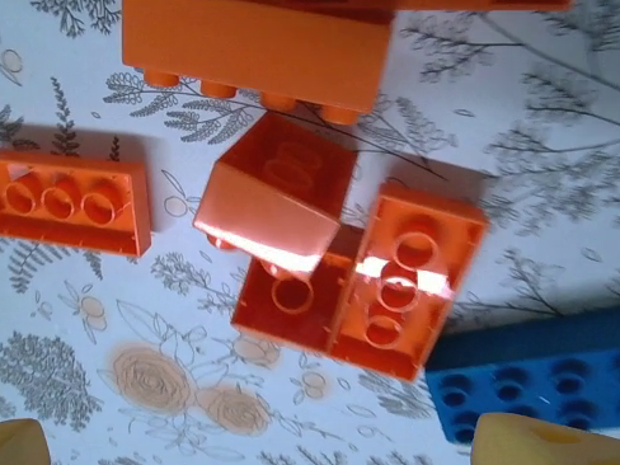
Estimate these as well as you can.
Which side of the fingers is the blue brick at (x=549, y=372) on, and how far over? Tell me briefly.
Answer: Close to 8.8 centimeters to the right.
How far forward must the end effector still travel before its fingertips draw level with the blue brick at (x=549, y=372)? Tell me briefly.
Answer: 4.7 centimeters more.
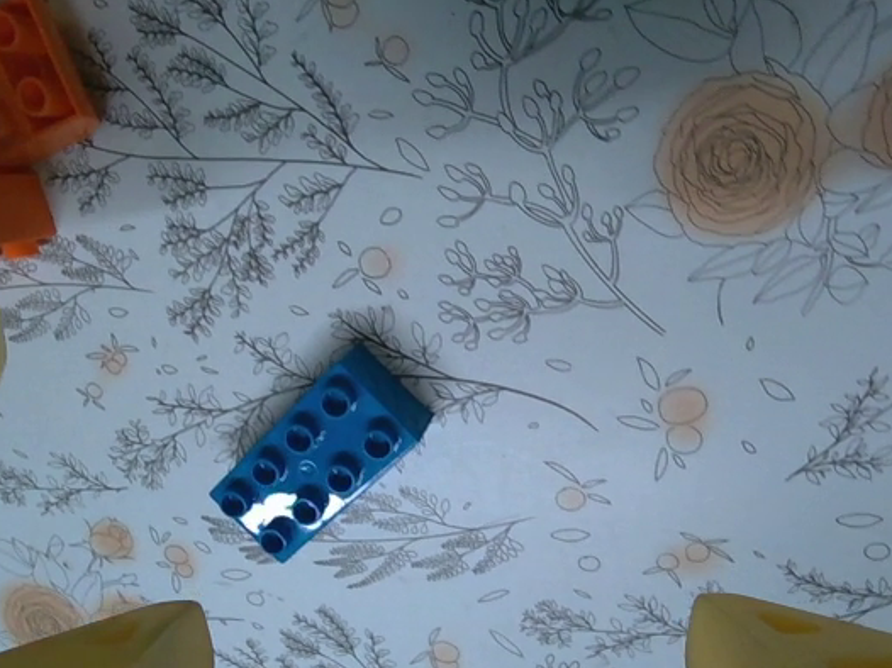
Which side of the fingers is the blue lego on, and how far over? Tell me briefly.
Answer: Close to 3.4 centimeters to the left.
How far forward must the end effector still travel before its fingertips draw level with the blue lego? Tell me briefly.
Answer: 9.1 centimeters more.
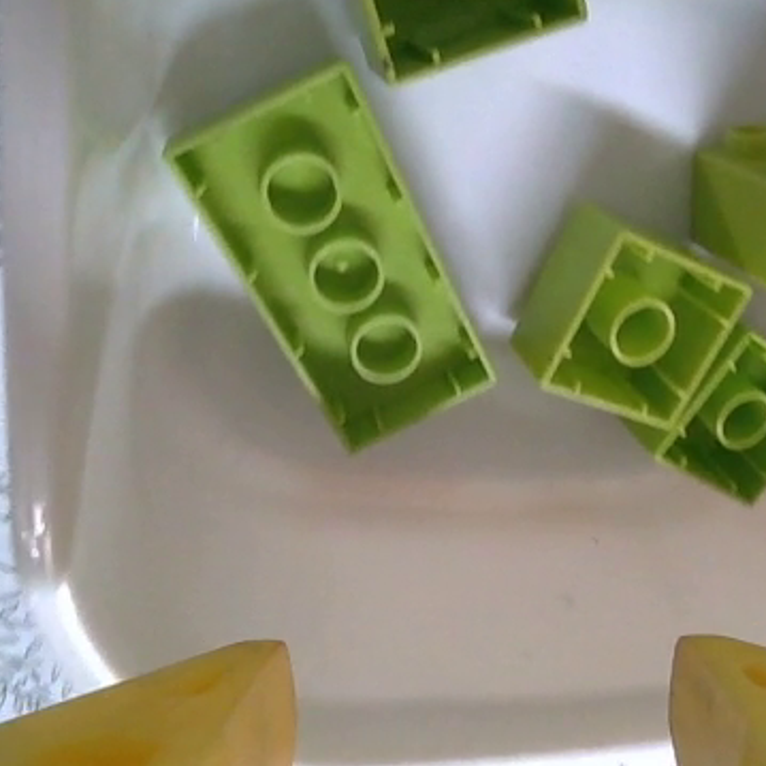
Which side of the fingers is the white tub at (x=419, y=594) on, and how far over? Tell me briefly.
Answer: Close to 1.1 centimeters to the left.
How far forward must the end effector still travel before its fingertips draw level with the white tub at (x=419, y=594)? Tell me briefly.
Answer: 5.6 centimeters more.
